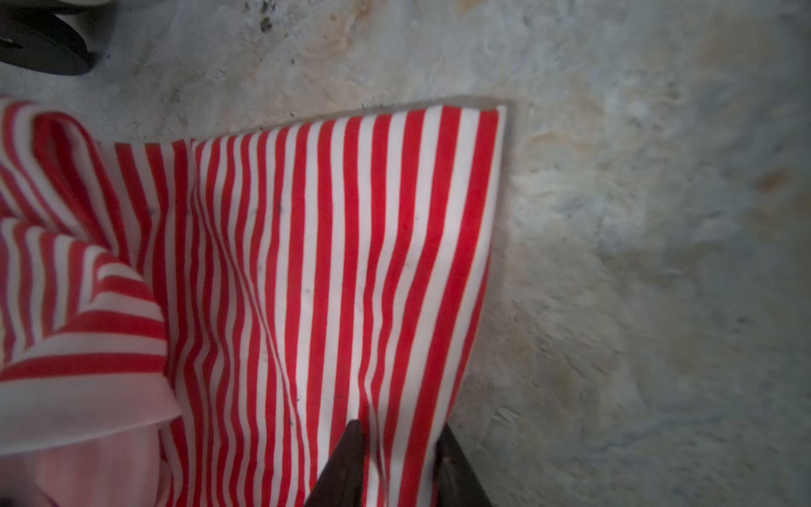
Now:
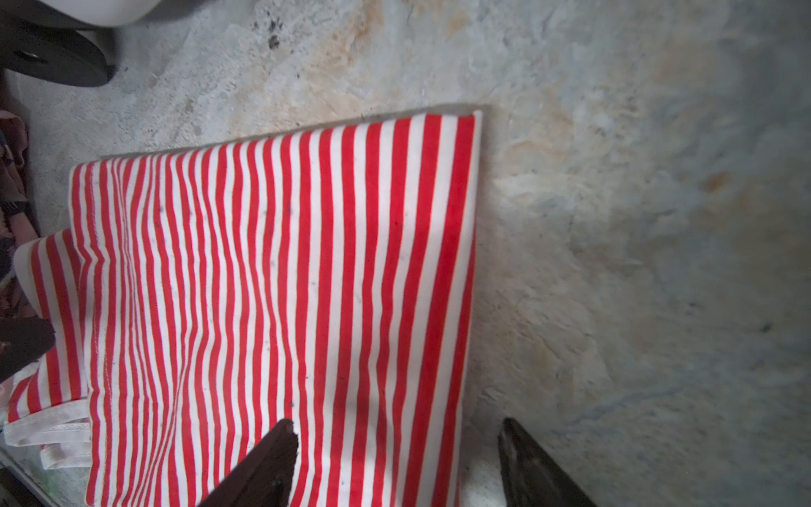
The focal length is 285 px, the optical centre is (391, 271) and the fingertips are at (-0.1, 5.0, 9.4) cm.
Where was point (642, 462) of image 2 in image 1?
[678, 497]
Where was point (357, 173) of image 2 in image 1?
[362, 171]
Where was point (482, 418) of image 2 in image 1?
[494, 442]
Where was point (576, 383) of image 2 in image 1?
[603, 406]
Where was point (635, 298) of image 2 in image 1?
[674, 311]
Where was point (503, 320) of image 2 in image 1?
[520, 334]
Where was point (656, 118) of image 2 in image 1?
[702, 106]
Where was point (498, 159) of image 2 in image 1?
[516, 154]
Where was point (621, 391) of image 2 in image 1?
[655, 416]
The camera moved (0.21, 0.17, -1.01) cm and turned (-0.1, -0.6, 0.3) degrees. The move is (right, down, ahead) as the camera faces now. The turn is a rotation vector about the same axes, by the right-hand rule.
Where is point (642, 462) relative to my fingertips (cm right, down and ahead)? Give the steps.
In image 1: (678, 497)
Lens distortion: small
Corrected for the turn = (678, 497) rotated by (0.1, 0.6, -0.3) degrees = (685, 497)
Disparity in x = 685 − 642 = 43 px
Pixels from centre = 685 − 391 = 294 px
Depth = (focal length × move right − pixels from centre × move ahead) ÷ disparity = (285 × 0.21 − 294 × (-1.01)) ÷ 43 = (59.85 − (-296.94)) ÷ 43 = 356.79 ÷ 43 = 8.3 cm
Right of the camera ≈ 7.4 cm
Down from the camera ≈ 5.2 cm
From the fingertips = (right, down, depth) − fingertips = (7.4, 5.2, 8.3) − (-0.1, 5.0, 9.4) = (7.5, 0.2, -1.1) cm
Would closing now pinch that exact spot? no
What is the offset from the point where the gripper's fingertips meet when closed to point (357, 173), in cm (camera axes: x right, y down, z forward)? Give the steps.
In image 1: (362, 171)
Lens distortion: small
Corrected for the turn = (362, 171) rotated by (0.1, 0.6, -0.3) degrees = (364, 171)
Disparity in x = 364 − 357 = 7 px, too small to triangulate
Depth ≈ 10.7 cm
Right of the camera ≈ -1.3 cm
Down from the camera ≈ -3.4 cm
From the fingertips = (right, down, depth) − fingertips = (-1.3, -3.4, 10.7) − (-0.1, 5.0, 9.4) = (-1.2, -8.4, 1.3) cm
Would closing now pinch that exact spot? no
